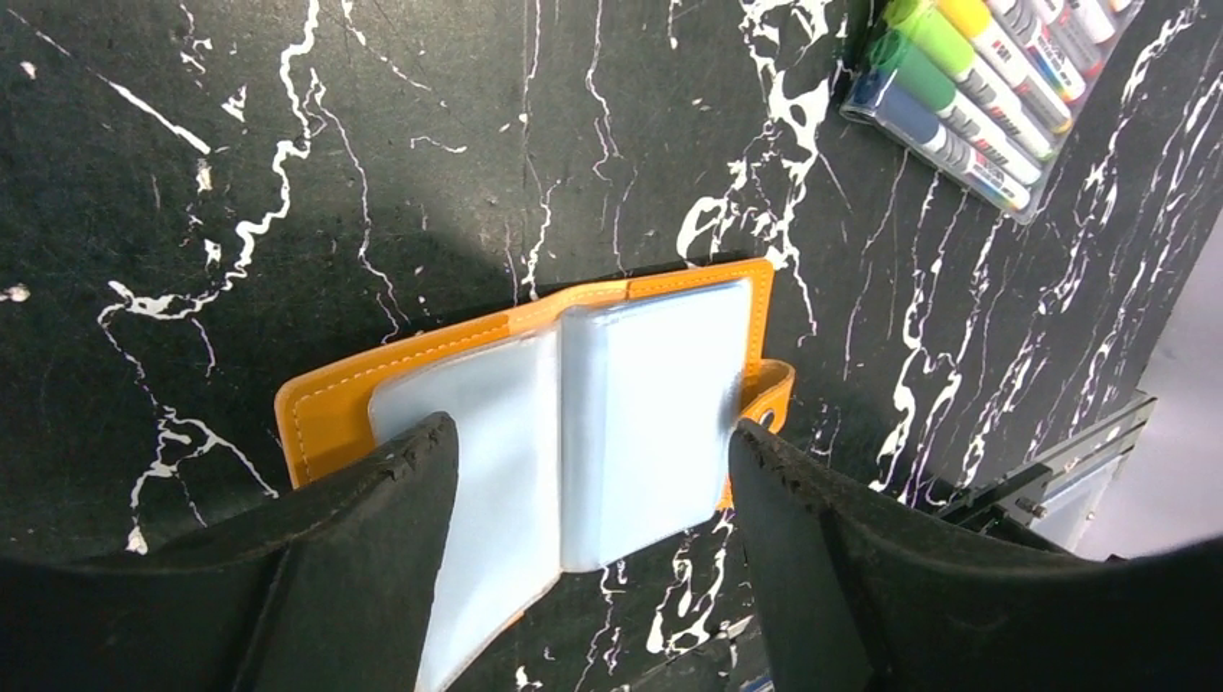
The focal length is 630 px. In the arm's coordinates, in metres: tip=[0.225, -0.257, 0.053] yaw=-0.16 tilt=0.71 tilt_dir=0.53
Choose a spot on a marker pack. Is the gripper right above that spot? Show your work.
Marker pack: pixel (978, 71)
Going straight down, the gripper lands at: (535, 380)
Gap right in the picture ≈ 0.174 m
Gap up in the picture ≈ 0.077 m
Picture right, in the arm's axes = (cos(yaw), sin(yaw)) = (cos(-0.16), sin(-0.16)) = (0.987, -0.159)
Picture up, in the arm's axes = (-sin(yaw), cos(yaw)) = (0.159, 0.987)
Move = gap right × picture right + gap up × picture up = 0.174 × (0.987, -0.159) + 0.077 × (0.159, 0.987) = (0.184, 0.048) m
Target = tip + move = (0.225, -0.257) + (0.184, 0.048) = (0.409, -0.209) m
Distance to move = √(0.184² + 0.048²) = 0.190 m
Lined up (within 0.02 m)? 0.190 ≥ 0.02, so no
